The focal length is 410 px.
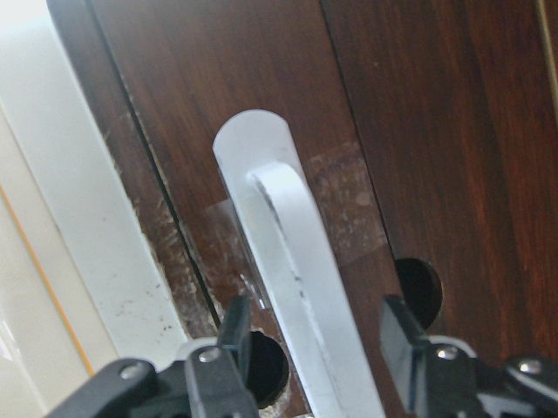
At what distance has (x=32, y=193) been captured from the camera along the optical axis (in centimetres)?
14.7

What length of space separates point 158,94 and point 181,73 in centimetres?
1.1

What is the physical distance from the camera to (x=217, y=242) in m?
0.158

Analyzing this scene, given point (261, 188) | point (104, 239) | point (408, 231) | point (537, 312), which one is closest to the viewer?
point (261, 188)

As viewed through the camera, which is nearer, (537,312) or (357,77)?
(357,77)

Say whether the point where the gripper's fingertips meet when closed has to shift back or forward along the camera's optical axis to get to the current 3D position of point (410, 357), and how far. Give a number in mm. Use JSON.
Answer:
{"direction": "back", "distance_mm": 45}

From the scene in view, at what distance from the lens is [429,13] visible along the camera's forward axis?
0.543 feet

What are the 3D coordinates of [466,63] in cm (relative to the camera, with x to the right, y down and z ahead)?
(7.6, -6.1, 17.2)

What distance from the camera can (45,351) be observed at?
0.513 feet

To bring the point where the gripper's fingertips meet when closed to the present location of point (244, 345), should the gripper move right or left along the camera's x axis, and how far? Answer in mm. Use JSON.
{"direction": "left", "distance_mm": 24}

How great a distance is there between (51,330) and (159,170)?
75 millimetres

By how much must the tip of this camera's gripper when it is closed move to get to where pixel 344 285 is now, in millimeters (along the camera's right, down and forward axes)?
(13, -6, 15)

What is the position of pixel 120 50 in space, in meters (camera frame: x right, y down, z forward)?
(-0.057, -0.054, 0.141)

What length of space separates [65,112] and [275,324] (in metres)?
0.112

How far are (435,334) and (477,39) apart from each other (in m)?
0.132

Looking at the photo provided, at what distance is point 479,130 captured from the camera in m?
0.178

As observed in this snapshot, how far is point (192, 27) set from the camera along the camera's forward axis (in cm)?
14.5

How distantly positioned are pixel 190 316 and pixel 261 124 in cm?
7.9

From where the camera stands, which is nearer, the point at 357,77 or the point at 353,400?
the point at 353,400

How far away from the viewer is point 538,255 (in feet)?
0.640

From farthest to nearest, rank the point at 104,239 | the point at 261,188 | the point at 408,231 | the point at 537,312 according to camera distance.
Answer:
the point at 537,312, the point at 408,231, the point at 104,239, the point at 261,188

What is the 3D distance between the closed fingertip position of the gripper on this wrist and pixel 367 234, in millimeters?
38

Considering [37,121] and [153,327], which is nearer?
[37,121]

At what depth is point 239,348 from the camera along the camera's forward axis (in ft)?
0.376

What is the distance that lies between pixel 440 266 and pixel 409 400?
0.267ft

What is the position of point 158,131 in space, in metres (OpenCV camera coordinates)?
(-0.046, -0.028, 0.147)

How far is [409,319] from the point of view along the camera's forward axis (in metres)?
0.127
